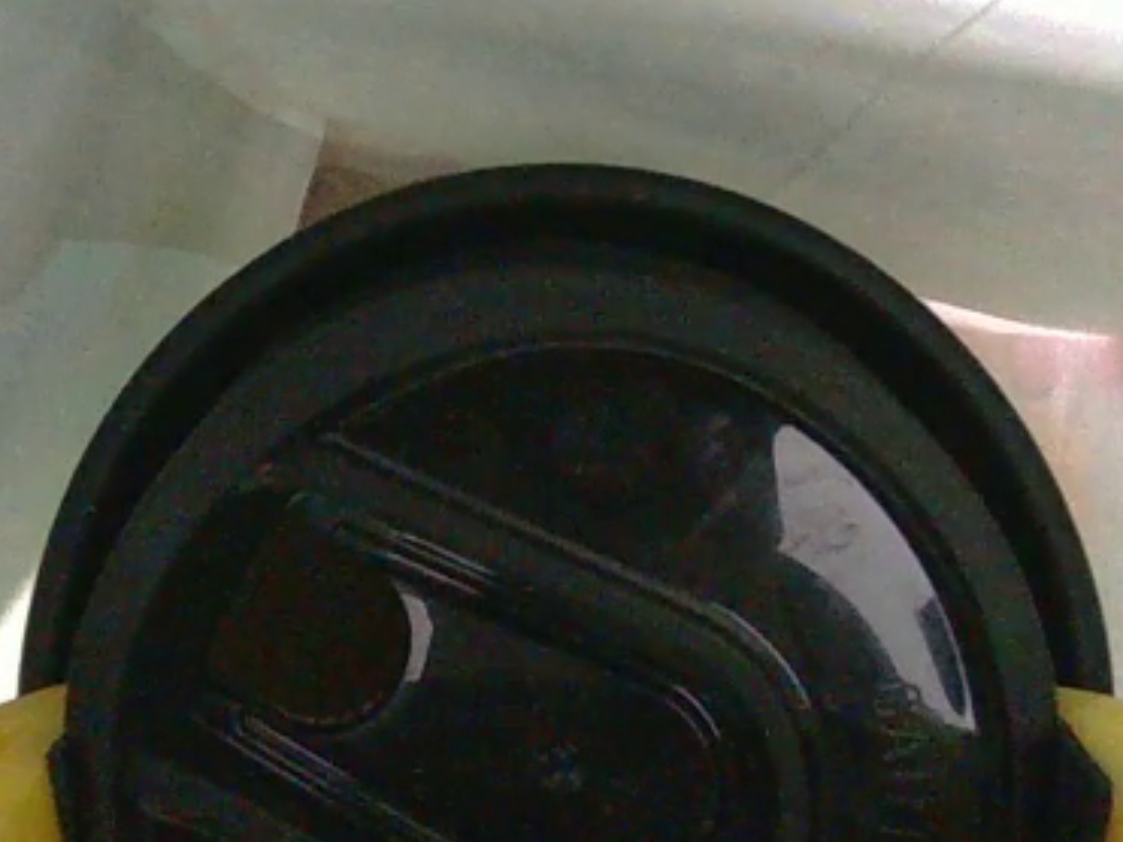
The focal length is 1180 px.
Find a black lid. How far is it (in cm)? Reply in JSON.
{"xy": [567, 598], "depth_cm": 8.5}
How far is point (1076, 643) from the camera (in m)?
0.094
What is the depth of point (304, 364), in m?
0.084
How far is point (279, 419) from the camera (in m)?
0.084
